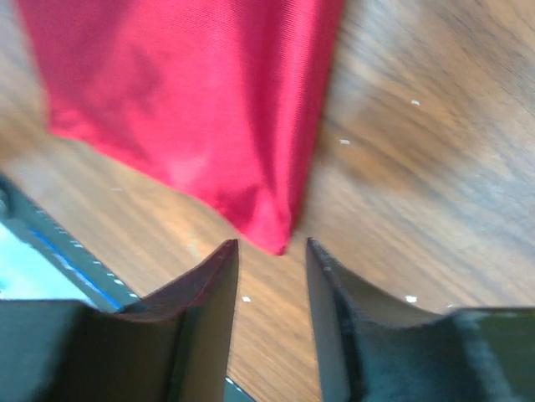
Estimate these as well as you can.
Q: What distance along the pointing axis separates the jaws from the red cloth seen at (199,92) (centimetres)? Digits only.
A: 9.1
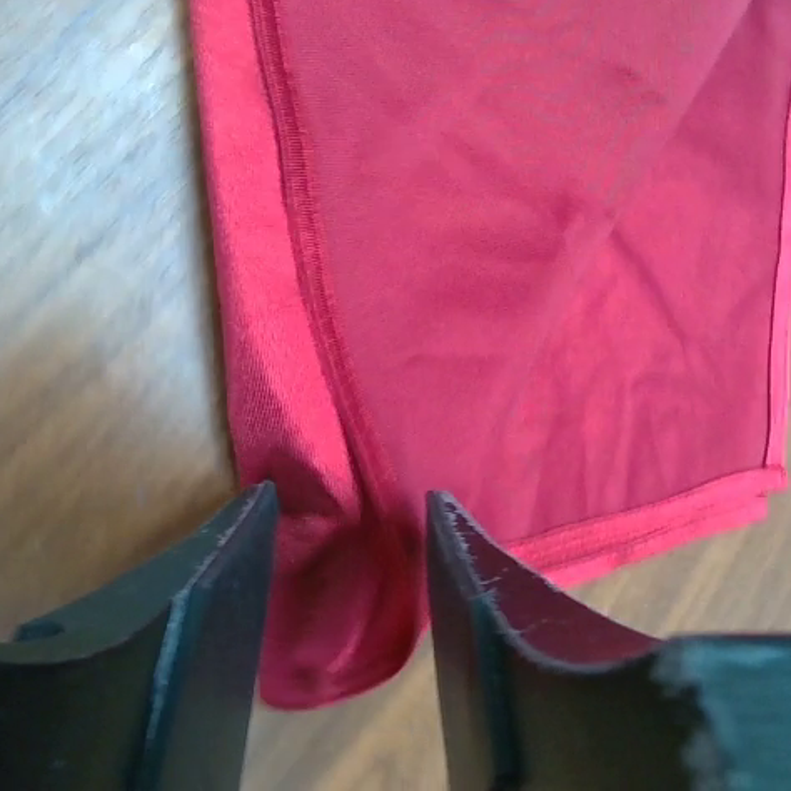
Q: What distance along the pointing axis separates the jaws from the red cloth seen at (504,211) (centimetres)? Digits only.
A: 8.3
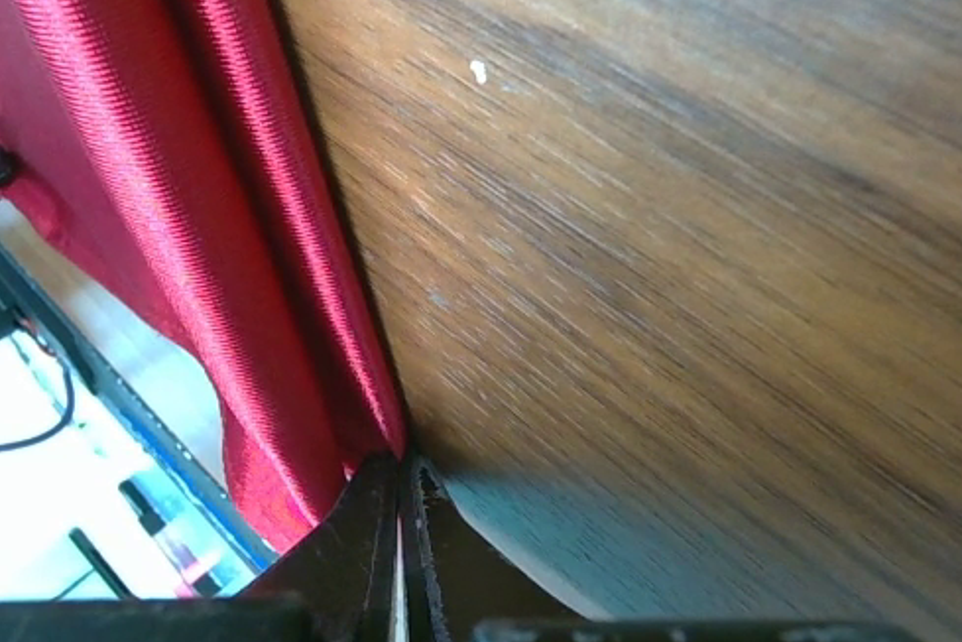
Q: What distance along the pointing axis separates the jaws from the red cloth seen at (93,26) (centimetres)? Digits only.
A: 0.8
